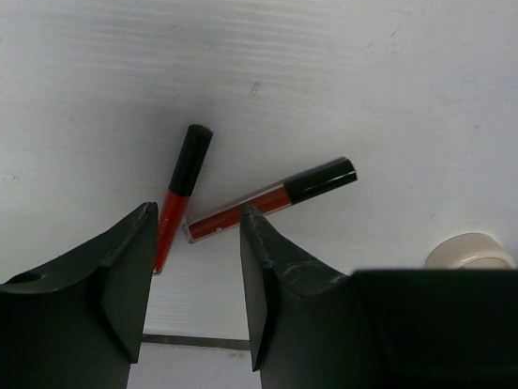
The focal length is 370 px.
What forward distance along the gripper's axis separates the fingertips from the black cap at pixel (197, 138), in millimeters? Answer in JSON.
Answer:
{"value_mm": 51}
